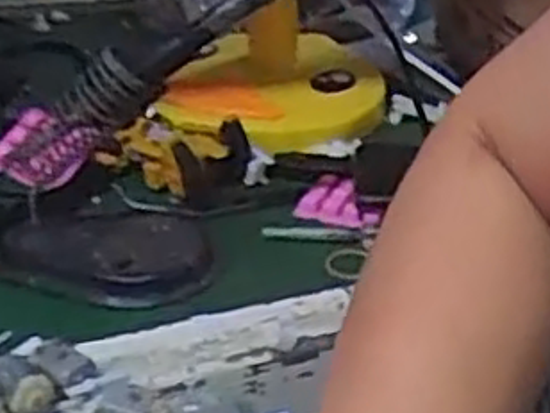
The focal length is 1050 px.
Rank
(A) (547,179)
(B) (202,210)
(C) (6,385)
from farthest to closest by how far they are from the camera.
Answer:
(B) (202,210)
(C) (6,385)
(A) (547,179)

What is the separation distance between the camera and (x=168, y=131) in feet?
2.368

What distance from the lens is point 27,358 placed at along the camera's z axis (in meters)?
0.500

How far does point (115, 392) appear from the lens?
0.495 meters

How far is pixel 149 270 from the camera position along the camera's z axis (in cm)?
58.9

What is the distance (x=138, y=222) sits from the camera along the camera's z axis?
0.636m

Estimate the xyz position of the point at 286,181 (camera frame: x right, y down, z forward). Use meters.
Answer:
(0.009, -0.016, 0.702)

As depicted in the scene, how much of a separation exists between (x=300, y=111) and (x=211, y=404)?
0.314 m

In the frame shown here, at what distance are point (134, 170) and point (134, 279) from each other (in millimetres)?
138

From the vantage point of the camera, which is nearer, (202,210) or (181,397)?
(181,397)

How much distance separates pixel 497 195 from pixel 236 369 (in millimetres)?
203

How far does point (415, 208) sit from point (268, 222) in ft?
0.946

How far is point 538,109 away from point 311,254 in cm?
28.6

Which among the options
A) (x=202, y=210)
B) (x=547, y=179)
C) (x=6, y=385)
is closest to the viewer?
(x=547, y=179)

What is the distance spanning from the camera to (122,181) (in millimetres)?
698

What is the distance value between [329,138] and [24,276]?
0.799 ft

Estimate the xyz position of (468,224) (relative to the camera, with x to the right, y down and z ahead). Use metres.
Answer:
(0.067, 0.006, 0.362)

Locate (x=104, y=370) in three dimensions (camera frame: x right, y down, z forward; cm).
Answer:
(-7.7, 7.6, 50.9)

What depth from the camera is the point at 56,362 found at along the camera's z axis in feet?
1.660

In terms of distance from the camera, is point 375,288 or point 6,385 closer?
point 375,288

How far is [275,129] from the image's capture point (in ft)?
2.428

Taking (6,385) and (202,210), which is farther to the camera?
(202,210)

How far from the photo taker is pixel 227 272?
60.6 centimetres
